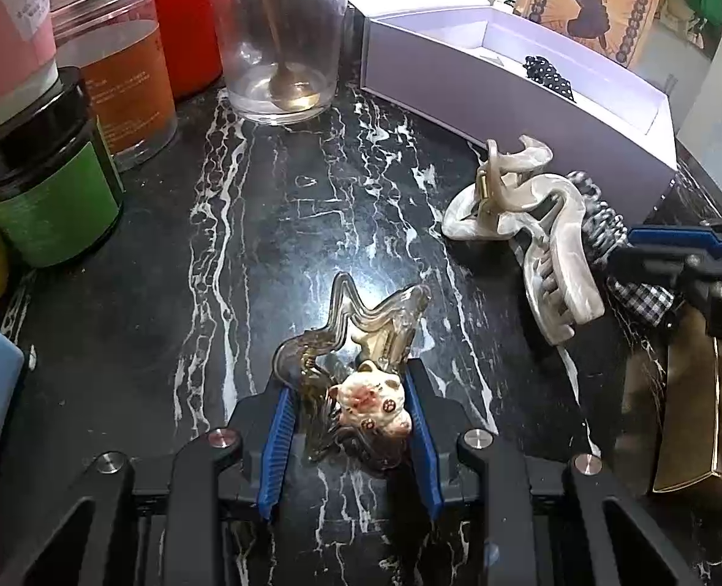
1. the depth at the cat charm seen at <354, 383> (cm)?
9.8
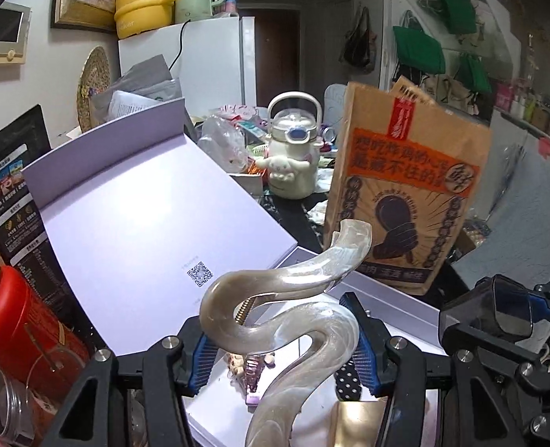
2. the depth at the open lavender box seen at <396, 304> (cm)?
22.7
